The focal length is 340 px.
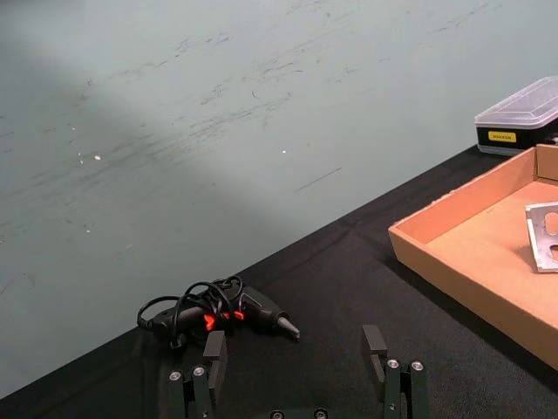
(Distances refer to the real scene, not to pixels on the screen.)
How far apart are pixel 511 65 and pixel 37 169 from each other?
1.015 m

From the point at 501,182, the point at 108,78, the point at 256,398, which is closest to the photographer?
the point at 256,398

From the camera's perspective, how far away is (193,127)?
0.627 meters

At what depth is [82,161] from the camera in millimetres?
588

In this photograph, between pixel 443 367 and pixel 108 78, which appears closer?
pixel 443 367

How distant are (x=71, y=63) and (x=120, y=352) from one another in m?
0.452

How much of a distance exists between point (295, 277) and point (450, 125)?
624mm

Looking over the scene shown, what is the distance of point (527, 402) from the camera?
19.8 centimetres

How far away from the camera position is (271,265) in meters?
0.424

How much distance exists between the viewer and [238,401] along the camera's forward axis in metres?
0.268

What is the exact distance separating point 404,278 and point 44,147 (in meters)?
0.588

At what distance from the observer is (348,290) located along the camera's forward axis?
0.335 meters

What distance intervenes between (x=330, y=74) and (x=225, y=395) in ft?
1.939

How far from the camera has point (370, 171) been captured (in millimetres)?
770

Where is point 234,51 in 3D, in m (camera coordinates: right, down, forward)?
(-0.081, -0.273, 0.611)

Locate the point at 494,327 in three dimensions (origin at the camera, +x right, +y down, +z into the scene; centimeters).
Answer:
(15.4, 8.9, 24.4)

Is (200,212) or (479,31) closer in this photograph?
(200,212)

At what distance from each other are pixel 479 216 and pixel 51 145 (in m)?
0.637

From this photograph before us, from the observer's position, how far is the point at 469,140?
83.3cm

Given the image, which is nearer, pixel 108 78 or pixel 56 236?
pixel 108 78

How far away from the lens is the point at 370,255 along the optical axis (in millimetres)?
370

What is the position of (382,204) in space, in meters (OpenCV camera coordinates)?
(0.134, 0.001, 0.451)

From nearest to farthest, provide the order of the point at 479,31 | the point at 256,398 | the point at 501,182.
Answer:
the point at 256,398 < the point at 501,182 < the point at 479,31
